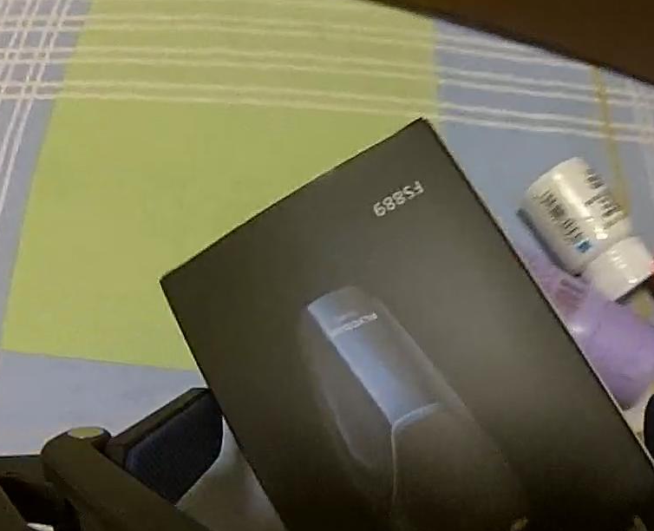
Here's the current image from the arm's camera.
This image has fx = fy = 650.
- Compute the depth of the surface at (355, 311) in camera coordinates. Report lengths in millimetres. Roughly is fine. Answer in JSON.
- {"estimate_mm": 146}
- Which of these two is further from the camera: the surface at (546, 239), the black shaver box located at (399, 354)? Answer in JSON.
- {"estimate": "surface at (546, 239)"}
- How far back from the lens is the surface at (233, 116), in millimetres? Roughly is fine. Answer in JSON.
- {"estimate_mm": 229}
- What's the spatial distance between the black shaver box located at (399, 354) and the surface at (355, 311), in millimetres? Roughly is fine. Answer in JSON.
- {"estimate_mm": 14}
- What is the distance between the camera and the surface at (322, 503), in millimetres? Roughly is fine. Answer in JSON.
- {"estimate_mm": 140}
